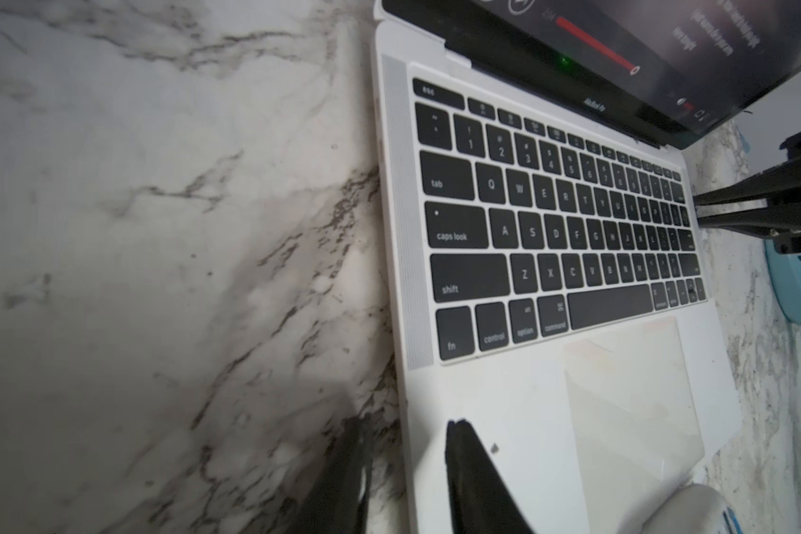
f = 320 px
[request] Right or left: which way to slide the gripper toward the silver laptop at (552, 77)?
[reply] Right
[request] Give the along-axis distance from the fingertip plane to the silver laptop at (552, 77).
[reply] 4.6 inches
